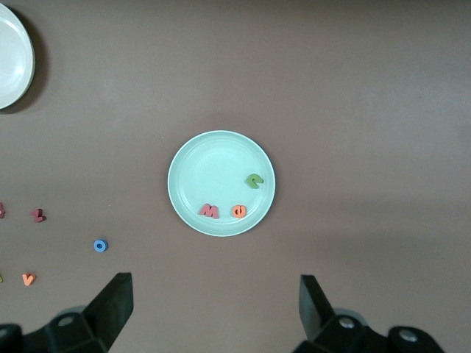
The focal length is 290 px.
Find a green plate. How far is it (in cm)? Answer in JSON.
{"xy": [210, 172], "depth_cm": 54.0}
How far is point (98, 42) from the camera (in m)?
0.524
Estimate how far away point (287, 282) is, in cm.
57.0
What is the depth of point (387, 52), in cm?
49.7
